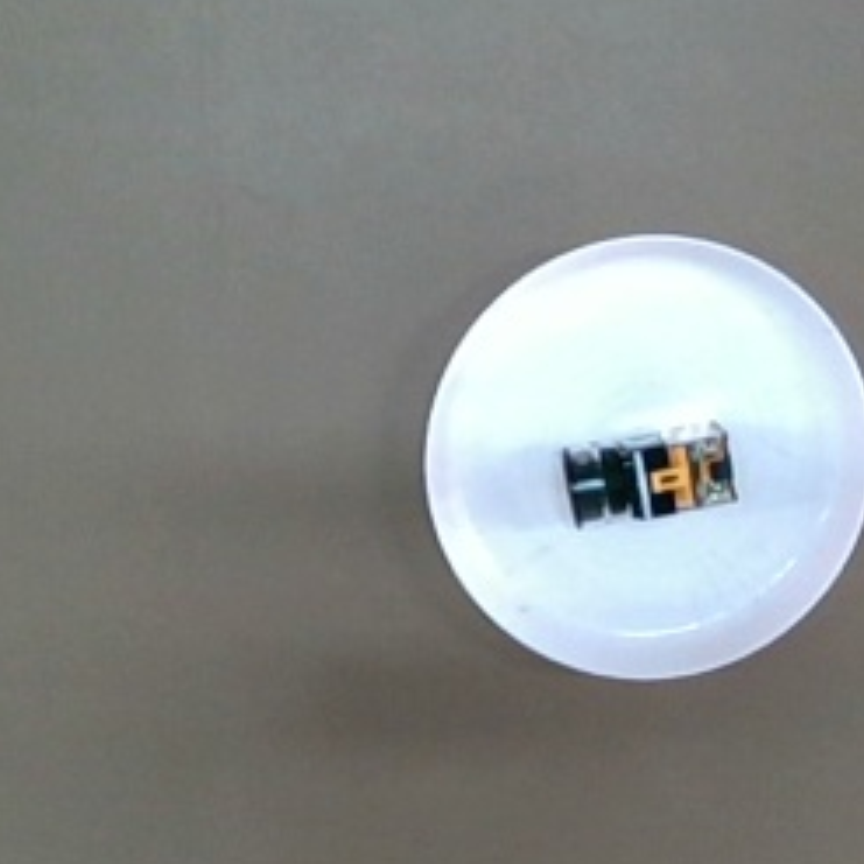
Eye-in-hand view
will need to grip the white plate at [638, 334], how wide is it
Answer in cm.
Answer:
18.6 cm.
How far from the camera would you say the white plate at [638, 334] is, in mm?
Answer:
563 mm.
